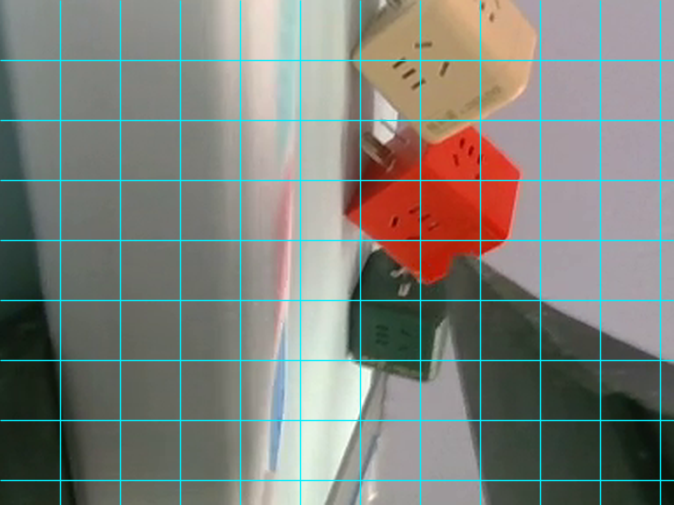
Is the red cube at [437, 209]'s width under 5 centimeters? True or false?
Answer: False
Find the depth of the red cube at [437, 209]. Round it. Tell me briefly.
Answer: About 34 centimeters.
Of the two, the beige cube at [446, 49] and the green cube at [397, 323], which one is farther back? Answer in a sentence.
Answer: The green cube is further away.
